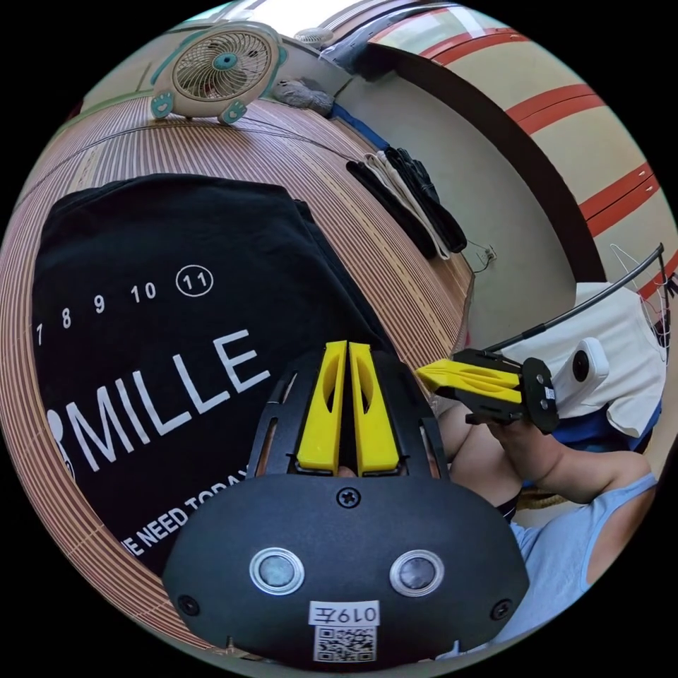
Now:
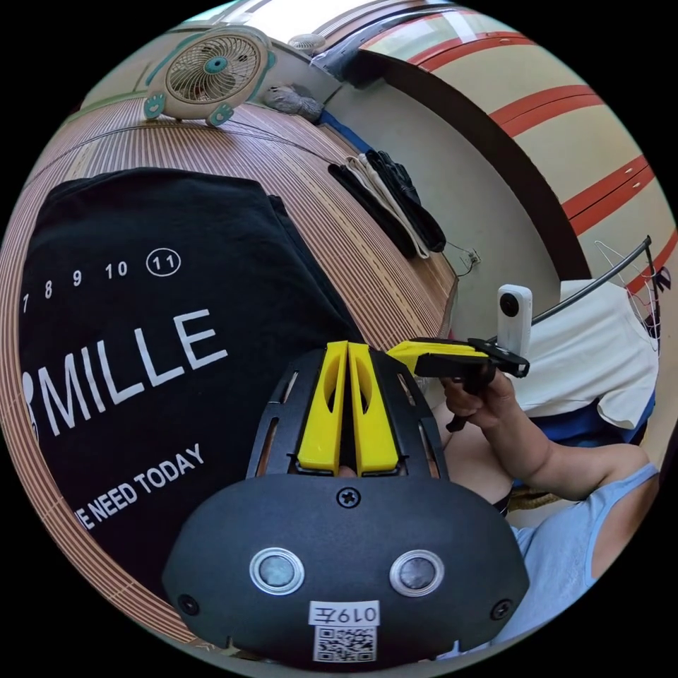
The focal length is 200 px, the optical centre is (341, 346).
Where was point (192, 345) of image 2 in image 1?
[235, 368]
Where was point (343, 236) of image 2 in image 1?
[367, 240]
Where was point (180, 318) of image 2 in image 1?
[220, 341]
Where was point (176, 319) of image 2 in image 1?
[215, 342]
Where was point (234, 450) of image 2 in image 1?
hidden
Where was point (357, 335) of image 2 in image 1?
[388, 347]
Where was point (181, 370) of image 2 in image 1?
[227, 395]
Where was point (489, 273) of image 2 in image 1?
[505, 270]
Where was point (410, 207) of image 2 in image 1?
[430, 206]
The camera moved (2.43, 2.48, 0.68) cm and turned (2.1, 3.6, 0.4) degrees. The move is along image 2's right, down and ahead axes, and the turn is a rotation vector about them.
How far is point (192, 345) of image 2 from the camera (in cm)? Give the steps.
Match in image 1: (235, 368)
Lens distortion: too large to triangulate
Depth by eye: about 13.5 cm
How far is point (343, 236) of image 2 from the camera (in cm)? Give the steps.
Match in image 1: (367, 240)
Lens distortion: too large to triangulate
Depth by eye: about 38.7 cm
